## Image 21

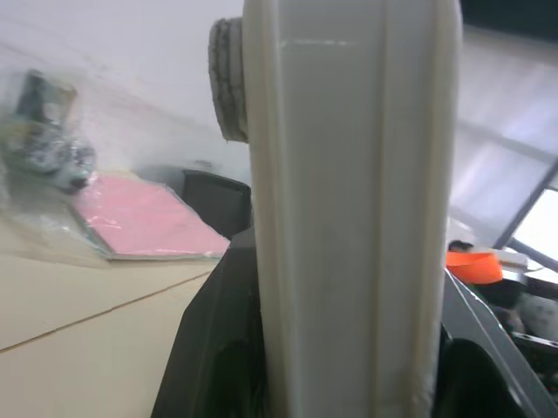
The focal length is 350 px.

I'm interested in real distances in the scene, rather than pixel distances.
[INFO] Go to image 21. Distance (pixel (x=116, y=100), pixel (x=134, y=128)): 8 cm
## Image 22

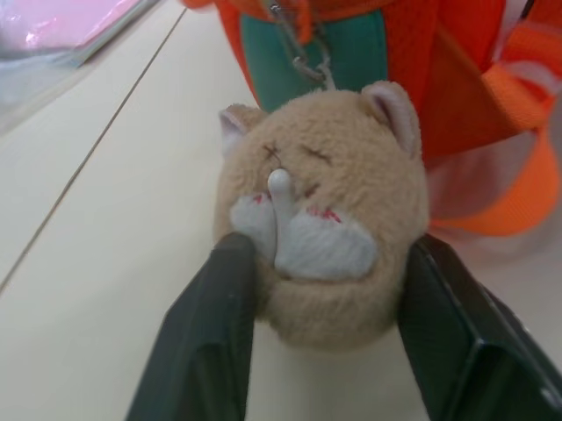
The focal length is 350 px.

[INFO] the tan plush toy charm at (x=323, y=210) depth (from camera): 8 cm
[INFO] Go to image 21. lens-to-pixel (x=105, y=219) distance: 60 cm
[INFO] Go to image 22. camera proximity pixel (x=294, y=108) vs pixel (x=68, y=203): pixel (x=294, y=108)
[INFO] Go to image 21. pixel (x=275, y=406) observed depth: 6 cm
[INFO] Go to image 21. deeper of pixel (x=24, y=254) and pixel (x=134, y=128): pixel (x=134, y=128)
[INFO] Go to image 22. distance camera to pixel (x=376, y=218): 8 cm
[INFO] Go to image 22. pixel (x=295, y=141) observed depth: 9 cm
